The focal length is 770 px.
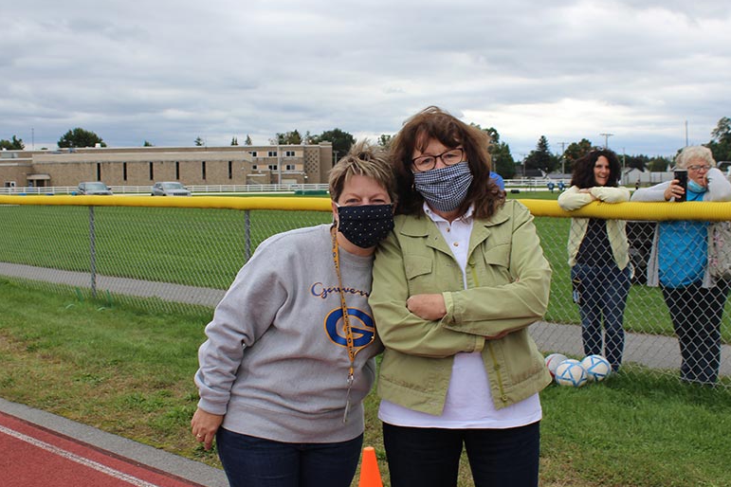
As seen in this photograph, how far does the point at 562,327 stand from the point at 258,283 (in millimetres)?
6404

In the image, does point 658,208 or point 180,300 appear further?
point 180,300

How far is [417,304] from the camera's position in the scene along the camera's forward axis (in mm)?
2405

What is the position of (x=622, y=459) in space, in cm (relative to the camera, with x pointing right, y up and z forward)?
(145, -122, 437)

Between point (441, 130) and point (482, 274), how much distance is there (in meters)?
0.50

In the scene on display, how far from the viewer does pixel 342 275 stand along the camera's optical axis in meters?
2.55

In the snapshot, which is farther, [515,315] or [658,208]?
[658,208]

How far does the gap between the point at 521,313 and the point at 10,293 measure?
9.93 metres

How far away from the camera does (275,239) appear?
2.55 m

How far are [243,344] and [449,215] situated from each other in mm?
814

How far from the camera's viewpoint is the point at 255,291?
2.47 m

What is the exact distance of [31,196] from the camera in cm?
1213

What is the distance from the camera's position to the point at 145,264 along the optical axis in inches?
508

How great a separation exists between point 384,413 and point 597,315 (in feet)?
13.4

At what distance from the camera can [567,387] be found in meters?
5.73

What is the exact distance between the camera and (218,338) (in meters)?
2.49

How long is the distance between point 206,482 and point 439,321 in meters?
2.62

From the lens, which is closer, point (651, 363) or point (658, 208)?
point (658, 208)

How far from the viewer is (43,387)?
6322 mm

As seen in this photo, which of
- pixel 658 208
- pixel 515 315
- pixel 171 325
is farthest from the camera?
pixel 171 325

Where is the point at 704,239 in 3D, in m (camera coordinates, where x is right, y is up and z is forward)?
(2.39, 0.03, 5.42)

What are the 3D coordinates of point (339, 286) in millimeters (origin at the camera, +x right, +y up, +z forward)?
(-84, -142, 2533)

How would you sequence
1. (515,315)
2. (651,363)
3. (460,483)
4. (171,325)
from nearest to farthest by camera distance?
1. (515,315)
2. (460,483)
3. (651,363)
4. (171,325)
